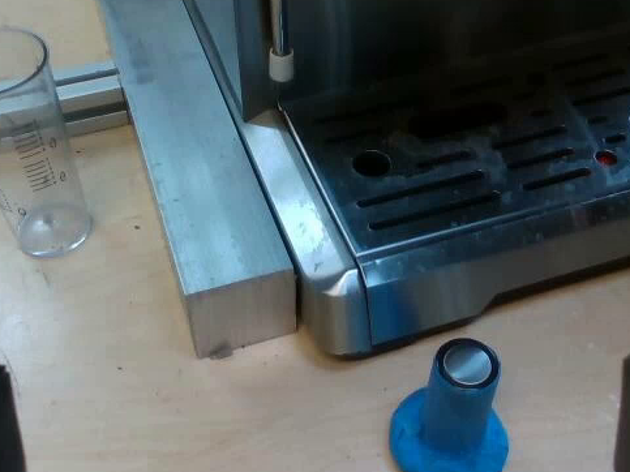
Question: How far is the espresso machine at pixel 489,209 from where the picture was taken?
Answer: Close to 15 inches.

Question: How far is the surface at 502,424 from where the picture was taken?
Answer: Close to 14 inches.

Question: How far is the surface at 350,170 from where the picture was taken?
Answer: Close to 15 inches.

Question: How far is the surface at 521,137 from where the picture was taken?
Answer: Close to 16 inches.

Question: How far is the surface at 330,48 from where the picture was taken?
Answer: Close to 16 inches.

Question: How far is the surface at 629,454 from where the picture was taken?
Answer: Close to 5 inches.

